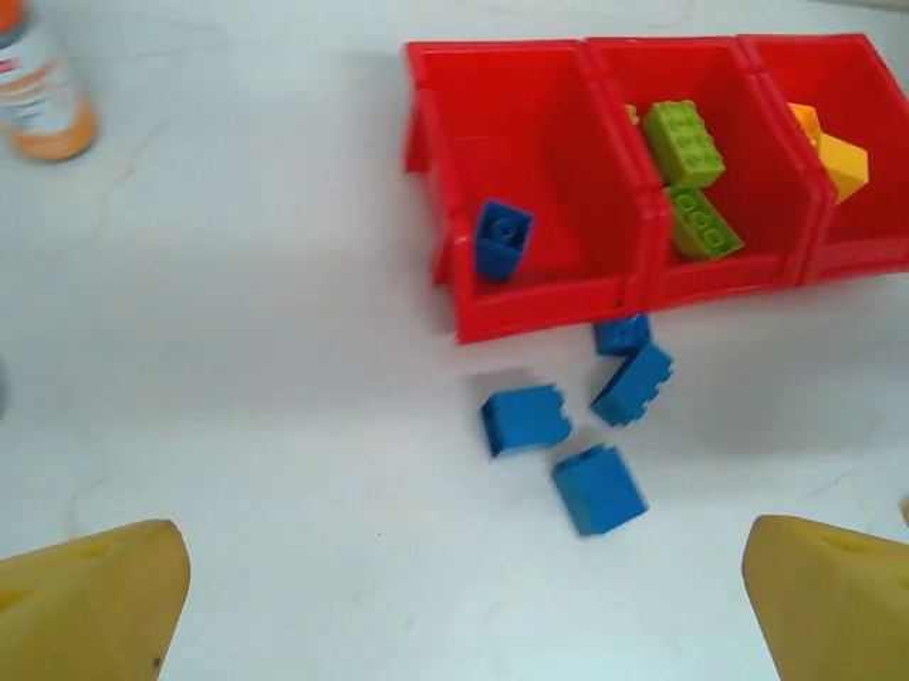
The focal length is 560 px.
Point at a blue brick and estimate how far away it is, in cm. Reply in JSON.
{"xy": [594, 483], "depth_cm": 30.2}
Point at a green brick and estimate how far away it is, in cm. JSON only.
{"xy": [689, 162], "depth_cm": 38.9}
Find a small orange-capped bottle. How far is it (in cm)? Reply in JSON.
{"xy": [49, 119], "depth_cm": 32.2}
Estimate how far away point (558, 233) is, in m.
0.398
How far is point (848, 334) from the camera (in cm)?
41.4
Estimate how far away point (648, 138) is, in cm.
42.2
